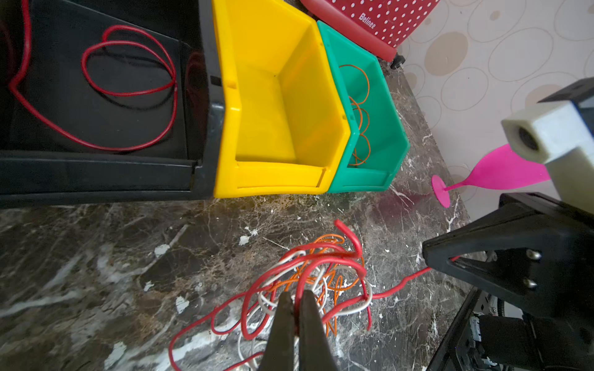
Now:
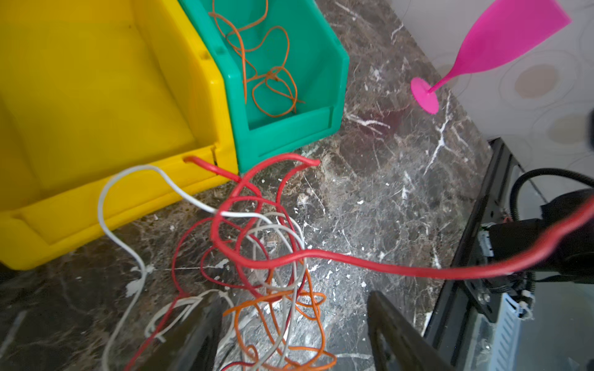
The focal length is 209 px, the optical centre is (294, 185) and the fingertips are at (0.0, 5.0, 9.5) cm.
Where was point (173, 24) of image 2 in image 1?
[330, 94]
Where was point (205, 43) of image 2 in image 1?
[345, 110]
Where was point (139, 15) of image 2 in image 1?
[288, 72]
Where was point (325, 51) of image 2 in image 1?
[394, 136]
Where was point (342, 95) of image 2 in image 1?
[398, 168]
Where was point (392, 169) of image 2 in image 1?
[412, 236]
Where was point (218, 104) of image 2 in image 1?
[340, 147]
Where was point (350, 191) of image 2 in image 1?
[381, 239]
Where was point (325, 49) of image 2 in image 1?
[395, 135]
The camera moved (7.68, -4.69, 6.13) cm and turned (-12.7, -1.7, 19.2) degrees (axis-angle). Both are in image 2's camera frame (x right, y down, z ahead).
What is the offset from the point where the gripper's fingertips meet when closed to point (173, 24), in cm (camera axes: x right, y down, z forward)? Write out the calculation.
In image 1: (330, 94)
Lens distortion: small
Without the rotation = (330, 94) rotated by (12.7, 1.7, -19.2) degrees = (297, 23)
Shift in x = 297 - 173 = 124 px
Pixels from centre = 297 - 294 = 3 px
Depth = (focal length · move right - pixels from centre · move ahead) / shift = (209 · 7.68 - 3 · 6.13) / 124 = (1605.12 - 18.39) / 124 = 1586.73 / 124 = 12.8 cm
Right of the camera ≈ -7.5 cm
Down from the camera ≈ -9.3 cm
Offset = (right, down, depth) - fingertips = (-7.5, -9.3, 12.8) - (0.0, 5.0, 9.5) = (-7.5, -14.3, 3.3) cm
Between the fingers? no
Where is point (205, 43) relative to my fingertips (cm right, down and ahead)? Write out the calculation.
In image 1: (345, 110)
Lens distortion: small
Without the rotation = (345, 110) rotated by (12.7, 1.7, -19.2) degrees = (319, 36)
Shift in x = 319 - 205 = 114 px
Pixels from centre = 319 - 294 = 25 px
Depth = (focal length · move right - pixels from centre · move ahead) / shift = (209 · 7.68 - 25 · 6.13) / 114 = (1605.12 - 153.25) / 114 = 1451.87 / 114 = 12.7 cm
Right of the camera ≈ -5.4 cm
Down from the camera ≈ -8.1 cm
Offset = (right, down, depth) - fingertips = (-5.4, -8.1, 12.7) - (0.0, 5.0, 9.5) = (-5.4, -13.1, 3.2) cm
Between the fingers? no
